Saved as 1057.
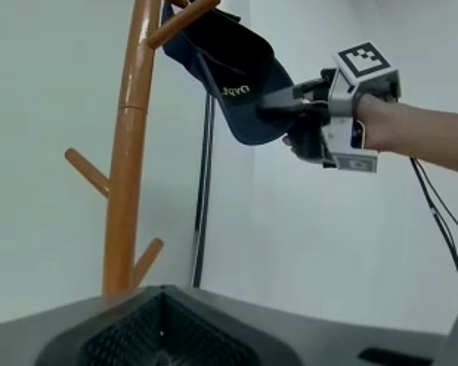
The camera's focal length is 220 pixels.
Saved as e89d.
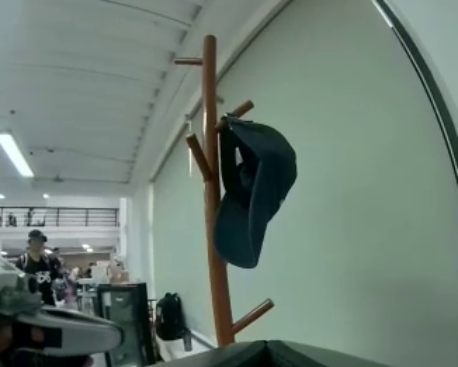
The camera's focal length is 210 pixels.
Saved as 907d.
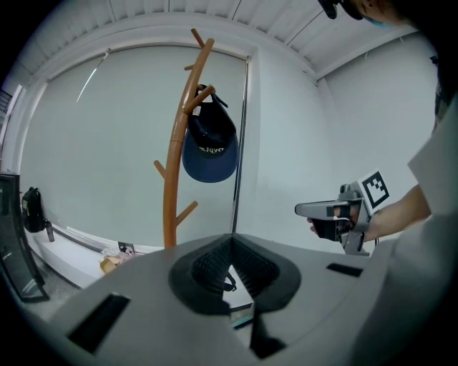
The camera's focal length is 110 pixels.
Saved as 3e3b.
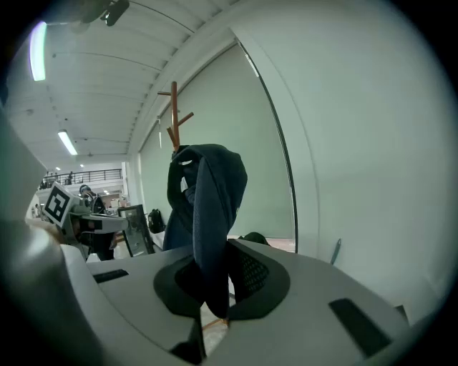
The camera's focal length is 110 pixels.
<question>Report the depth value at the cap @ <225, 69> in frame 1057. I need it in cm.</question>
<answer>37.0cm.</answer>
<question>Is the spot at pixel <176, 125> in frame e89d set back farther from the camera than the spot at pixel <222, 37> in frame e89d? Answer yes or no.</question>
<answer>Yes.</answer>
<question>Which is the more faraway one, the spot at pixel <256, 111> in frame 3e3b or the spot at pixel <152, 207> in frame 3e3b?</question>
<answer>The spot at pixel <152, 207> in frame 3e3b.</answer>
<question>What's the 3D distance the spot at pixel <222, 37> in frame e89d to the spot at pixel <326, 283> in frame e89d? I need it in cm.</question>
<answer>185.5cm.</answer>
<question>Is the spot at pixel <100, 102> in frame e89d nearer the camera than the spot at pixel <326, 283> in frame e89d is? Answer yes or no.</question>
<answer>No.</answer>
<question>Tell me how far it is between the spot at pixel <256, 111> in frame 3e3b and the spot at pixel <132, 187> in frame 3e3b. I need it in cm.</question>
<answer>456.2cm.</answer>
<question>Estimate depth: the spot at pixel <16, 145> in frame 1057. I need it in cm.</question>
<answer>45.0cm.</answer>
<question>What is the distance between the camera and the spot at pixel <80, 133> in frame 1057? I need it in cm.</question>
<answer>56.5cm.</answer>
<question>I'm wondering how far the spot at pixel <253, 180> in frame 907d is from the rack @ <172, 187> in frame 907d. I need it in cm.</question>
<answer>53.1cm.</answer>
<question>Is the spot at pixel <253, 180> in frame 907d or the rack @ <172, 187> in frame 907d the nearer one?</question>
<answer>The rack @ <172, 187> in frame 907d.</answer>
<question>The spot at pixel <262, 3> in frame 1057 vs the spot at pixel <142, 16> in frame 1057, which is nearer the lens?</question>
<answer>The spot at pixel <142, 16> in frame 1057.</answer>
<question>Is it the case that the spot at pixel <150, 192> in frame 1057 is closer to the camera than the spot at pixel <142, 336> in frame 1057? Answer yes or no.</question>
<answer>No.</answer>
